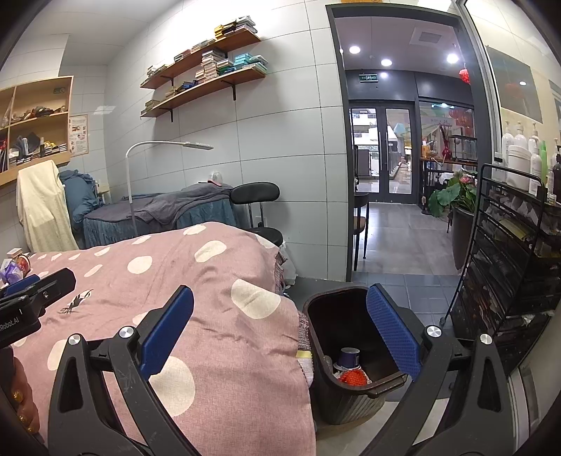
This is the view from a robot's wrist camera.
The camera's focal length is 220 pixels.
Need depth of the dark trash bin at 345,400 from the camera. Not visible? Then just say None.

Roughly 30 cm.

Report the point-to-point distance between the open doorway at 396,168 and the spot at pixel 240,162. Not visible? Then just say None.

Roughly 352 cm.

